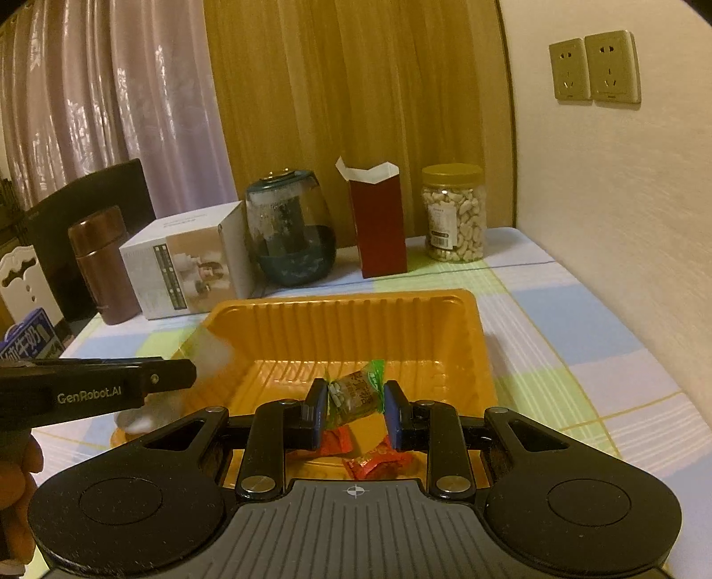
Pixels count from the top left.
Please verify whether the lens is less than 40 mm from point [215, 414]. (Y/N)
N
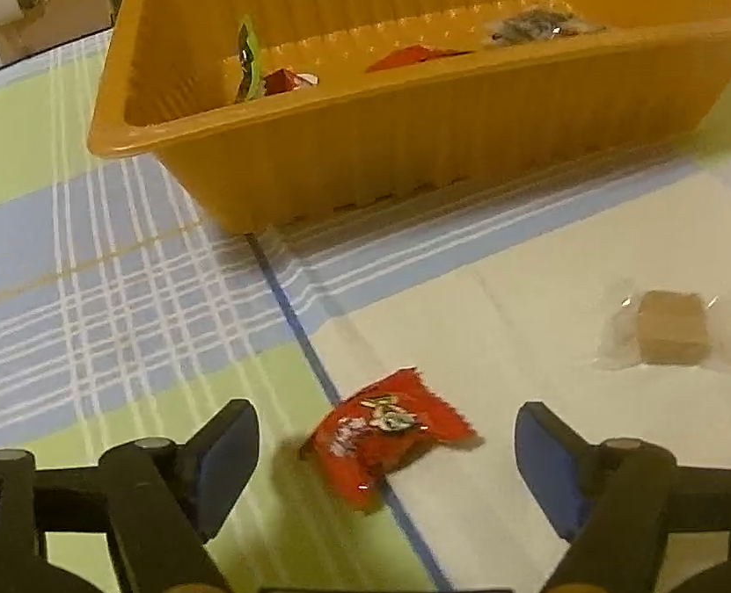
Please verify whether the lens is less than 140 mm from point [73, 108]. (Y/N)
N
